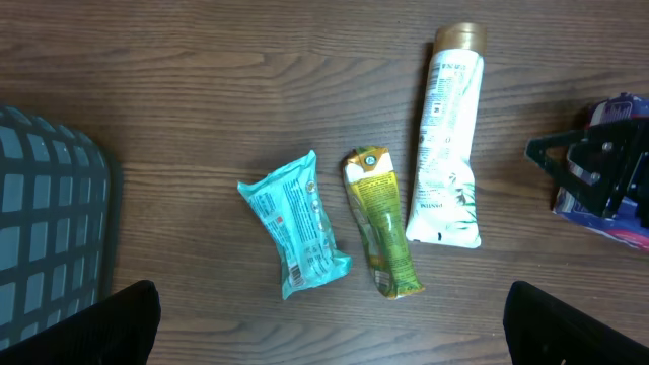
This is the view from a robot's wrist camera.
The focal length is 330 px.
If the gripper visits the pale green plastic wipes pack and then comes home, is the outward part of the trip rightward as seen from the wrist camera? no
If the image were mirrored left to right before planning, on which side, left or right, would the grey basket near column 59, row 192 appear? right
